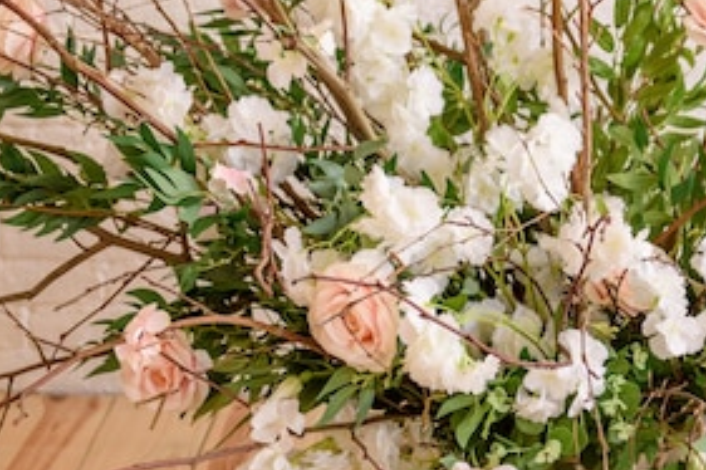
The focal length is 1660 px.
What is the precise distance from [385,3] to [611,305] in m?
0.30

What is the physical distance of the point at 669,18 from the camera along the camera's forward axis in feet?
4.35

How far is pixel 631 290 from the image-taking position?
4.17ft

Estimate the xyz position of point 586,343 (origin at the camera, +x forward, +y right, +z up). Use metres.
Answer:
(1.27, 0.18, -0.08)

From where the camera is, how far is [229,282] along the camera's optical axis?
139 centimetres

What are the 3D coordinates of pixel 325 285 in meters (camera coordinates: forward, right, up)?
(1.25, -0.02, -0.04)

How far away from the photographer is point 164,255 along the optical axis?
1.45 m

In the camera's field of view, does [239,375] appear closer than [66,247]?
Yes

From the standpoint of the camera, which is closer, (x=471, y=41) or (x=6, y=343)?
(x=471, y=41)

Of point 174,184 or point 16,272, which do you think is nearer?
point 174,184

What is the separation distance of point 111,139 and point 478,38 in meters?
0.31

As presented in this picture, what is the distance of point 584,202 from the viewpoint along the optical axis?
1284 mm

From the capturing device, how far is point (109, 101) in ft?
5.15

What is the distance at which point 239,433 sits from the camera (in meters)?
2.07

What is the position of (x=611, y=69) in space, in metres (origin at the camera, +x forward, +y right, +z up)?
(1.38, 0.22, 0.14)

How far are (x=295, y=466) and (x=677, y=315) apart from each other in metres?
0.35

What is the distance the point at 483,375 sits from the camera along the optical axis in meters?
1.25

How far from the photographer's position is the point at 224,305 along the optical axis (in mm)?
1443

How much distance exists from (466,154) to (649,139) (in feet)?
0.49

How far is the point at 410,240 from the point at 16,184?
1.28 feet

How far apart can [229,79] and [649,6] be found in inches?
13.8
